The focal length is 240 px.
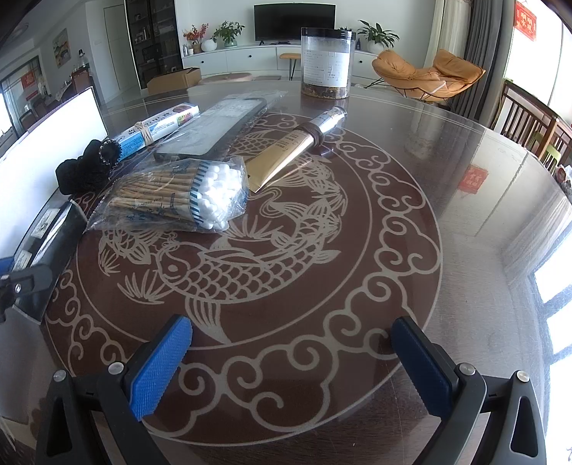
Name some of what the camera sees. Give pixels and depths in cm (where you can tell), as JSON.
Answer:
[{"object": "clear canister", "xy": [326, 63]}, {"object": "table", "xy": [478, 178], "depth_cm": 20.6}, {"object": "gold tube", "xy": [294, 151], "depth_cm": 19.7}, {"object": "box", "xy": [52, 235]}]

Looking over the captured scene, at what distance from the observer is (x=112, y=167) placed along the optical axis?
195 millimetres

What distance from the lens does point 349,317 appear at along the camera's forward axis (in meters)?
0.116

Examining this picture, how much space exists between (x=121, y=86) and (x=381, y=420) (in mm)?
4910

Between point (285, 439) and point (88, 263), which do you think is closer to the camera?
point (285, 439)

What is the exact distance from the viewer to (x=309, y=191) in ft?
0.589

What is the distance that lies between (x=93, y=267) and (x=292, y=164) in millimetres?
191

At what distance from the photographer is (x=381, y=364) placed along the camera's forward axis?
0.321 ft

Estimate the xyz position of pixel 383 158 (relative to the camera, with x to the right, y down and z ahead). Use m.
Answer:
(0.097, -0.076, 0.215)

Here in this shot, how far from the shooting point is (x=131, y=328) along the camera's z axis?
4.31 inches

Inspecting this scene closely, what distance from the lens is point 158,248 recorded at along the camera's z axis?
0.147 m

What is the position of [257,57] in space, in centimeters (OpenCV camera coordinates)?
(-34.8, -207.1, 219.7)

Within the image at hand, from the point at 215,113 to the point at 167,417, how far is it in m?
0.311

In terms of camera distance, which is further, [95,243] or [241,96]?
[241,96]

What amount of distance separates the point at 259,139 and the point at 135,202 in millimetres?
143

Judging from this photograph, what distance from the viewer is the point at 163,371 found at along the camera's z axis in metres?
0.074

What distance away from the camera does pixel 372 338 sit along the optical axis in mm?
107

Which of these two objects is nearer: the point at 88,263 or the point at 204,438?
the point at 204,438
